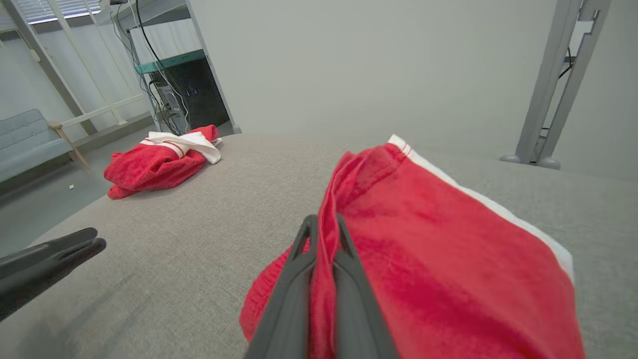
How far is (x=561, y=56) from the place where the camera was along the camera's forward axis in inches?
14.89

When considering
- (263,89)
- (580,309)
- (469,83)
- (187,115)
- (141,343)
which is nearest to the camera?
(580,309)

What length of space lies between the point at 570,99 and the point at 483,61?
0.158 m

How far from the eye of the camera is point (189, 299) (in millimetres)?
206

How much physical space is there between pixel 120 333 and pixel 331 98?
2.077 feet

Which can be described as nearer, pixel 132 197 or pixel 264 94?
pixel 132 197

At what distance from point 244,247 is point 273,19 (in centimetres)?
64.5

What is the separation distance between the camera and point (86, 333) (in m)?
0.199

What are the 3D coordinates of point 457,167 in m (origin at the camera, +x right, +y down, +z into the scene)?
(0.183, -0.014, 0.320)

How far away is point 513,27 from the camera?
0.393 meters

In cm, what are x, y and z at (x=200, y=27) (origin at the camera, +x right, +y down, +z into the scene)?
(-39.2, -50.7, 81.3)

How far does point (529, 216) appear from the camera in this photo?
0.763ft

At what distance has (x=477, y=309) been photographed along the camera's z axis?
0.113m

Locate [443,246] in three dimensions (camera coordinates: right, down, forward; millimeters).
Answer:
(73, 40, 143)

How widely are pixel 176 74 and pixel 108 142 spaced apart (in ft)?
3.449

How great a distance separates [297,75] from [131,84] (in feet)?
7.004

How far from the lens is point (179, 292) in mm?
212

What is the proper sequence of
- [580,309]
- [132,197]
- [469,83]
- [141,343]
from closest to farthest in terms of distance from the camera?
1. [580,309]
2. [141,343]
3. [132,197]
4. [469,83]

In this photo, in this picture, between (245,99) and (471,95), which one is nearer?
(471,95)

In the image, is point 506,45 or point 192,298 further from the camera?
point 506,45

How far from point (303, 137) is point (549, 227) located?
389 mm

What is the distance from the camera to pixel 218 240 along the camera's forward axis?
10.18 inches

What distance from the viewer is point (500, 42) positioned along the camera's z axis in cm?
41.4
